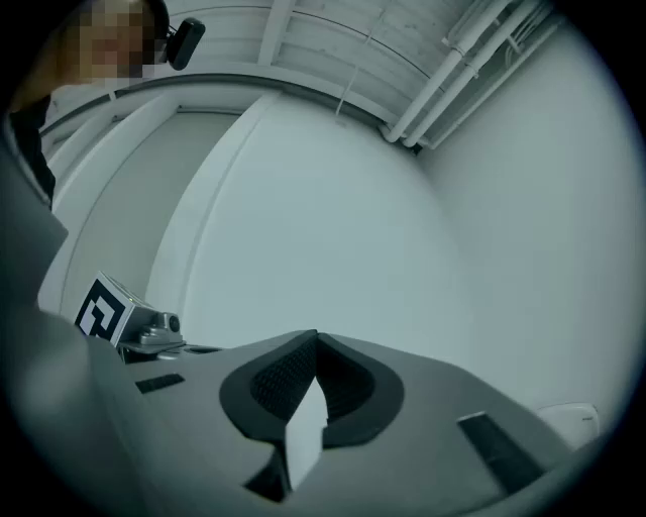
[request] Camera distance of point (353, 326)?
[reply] 0.409 meters.
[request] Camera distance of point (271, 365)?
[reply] 0.059 meters.
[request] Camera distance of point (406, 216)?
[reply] 0.717 meters.
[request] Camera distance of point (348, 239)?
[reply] 0.511 meters.
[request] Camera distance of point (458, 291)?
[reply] 0.703 meters.
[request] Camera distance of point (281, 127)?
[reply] 0.631 meters.
